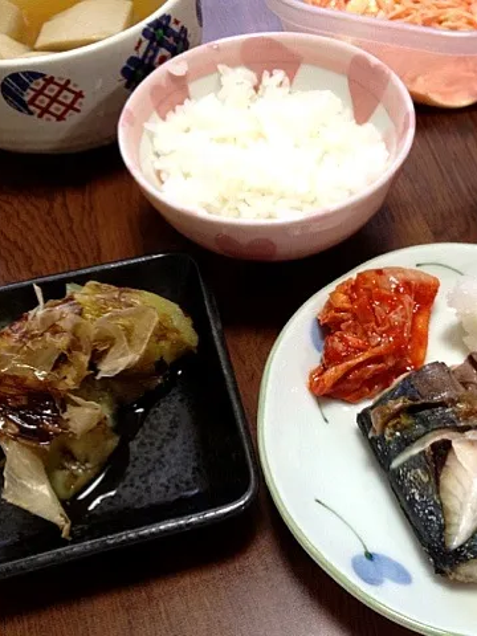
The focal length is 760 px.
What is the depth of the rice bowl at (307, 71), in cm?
35.1
